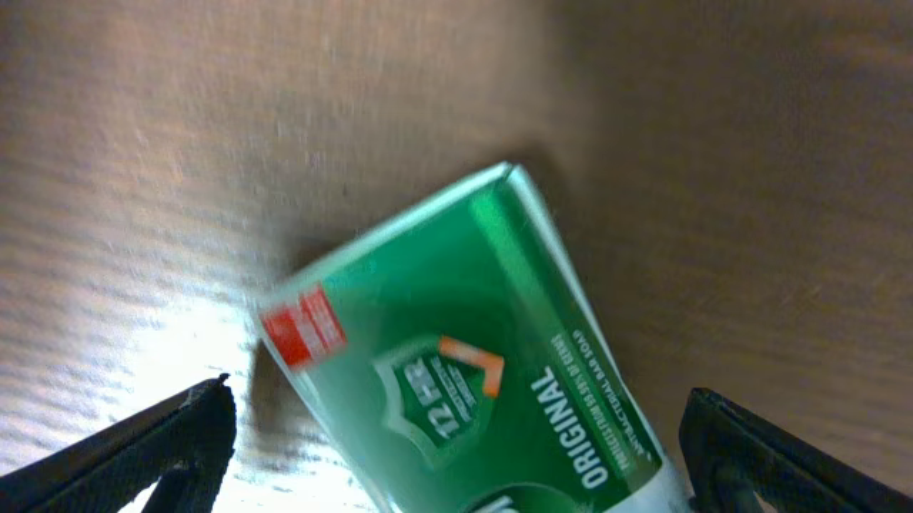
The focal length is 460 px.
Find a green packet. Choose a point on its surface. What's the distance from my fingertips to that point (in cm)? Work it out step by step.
Where the fingertips would meet: pixel (451, 424), depth ≈ 9.5 cm
Green packet: pixel (432, 335), depth ≈ 7.8 cm
Ahead = object depth - fingertip depth = 7.8 - 9.5 = -1.7 cm
Right of the fingertips ≈ -0.3 cm
Down from the fingertips ≈ -2.1 cm
Total distance = √(ahead² + right² + down²) = √((-1.7)² + (-0.3)² + (-2.1)²) = 2.7 cm
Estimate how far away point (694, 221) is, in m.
0.11
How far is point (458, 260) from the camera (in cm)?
7.8
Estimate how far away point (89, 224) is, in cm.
10.1
